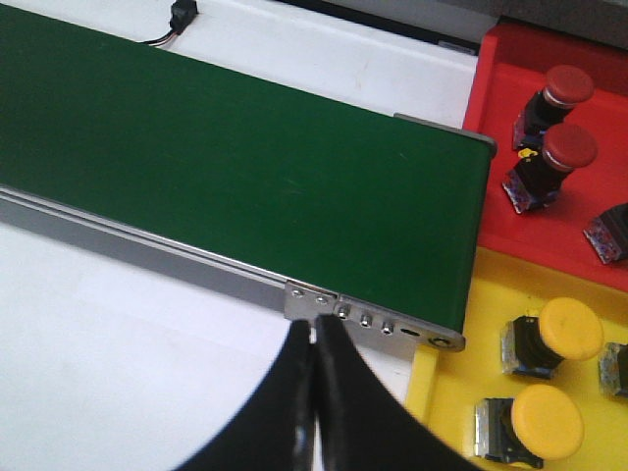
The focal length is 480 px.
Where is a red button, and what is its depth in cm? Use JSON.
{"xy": [570, 85], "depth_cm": 37.8}
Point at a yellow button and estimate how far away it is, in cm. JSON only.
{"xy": [548, 426], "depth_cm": 25.9}
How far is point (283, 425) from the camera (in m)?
0.071
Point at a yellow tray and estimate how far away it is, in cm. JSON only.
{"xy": [511, 288], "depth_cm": 37.5}
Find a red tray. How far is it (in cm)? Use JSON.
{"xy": [517, 53], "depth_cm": 48.0}
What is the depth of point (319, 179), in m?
0.334
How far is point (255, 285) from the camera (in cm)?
36.9
